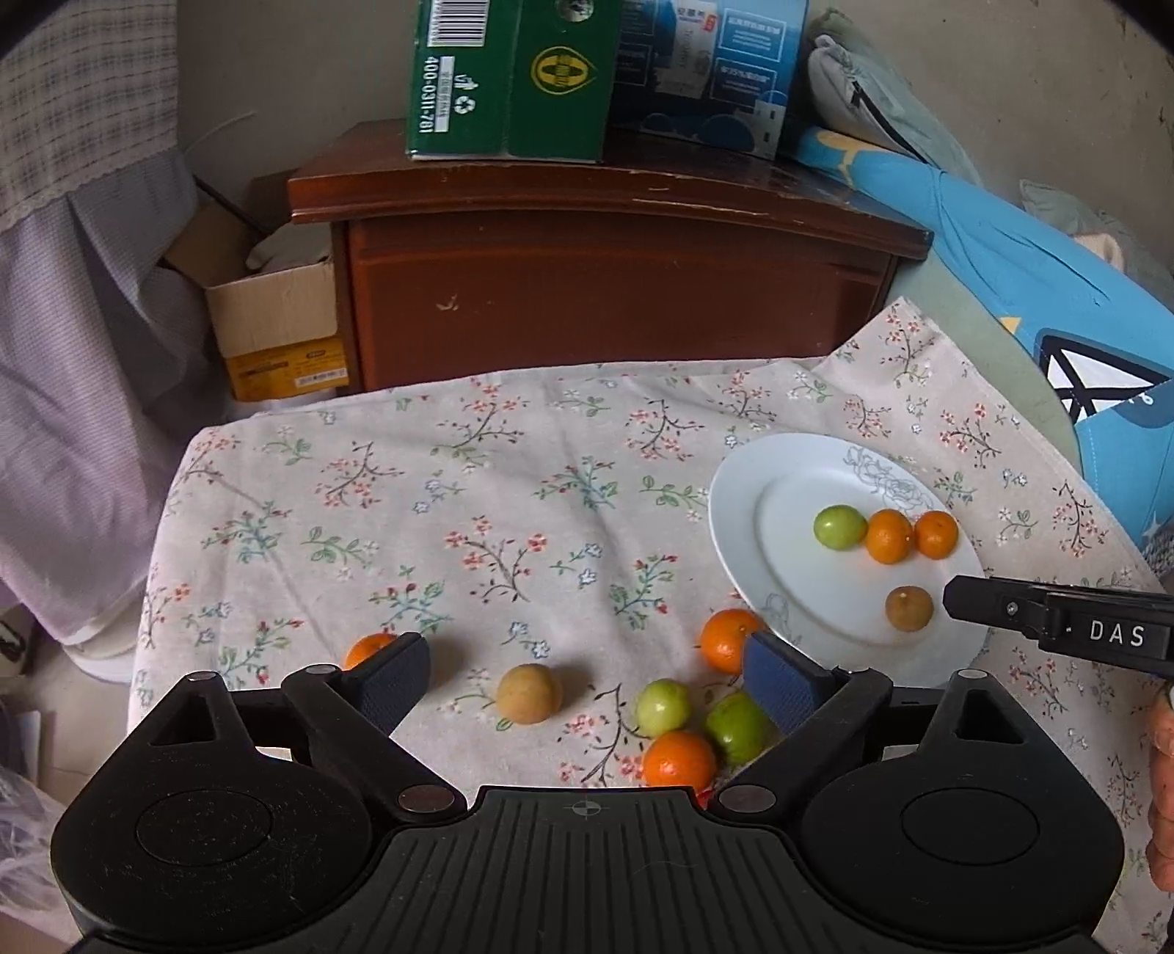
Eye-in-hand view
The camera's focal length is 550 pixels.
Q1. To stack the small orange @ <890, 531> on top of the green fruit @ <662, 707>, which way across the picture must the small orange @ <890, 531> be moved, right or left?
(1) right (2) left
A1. 2

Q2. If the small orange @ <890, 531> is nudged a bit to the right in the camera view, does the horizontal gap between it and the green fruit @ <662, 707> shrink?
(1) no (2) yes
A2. 1

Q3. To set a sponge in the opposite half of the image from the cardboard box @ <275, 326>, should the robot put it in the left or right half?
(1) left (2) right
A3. 2

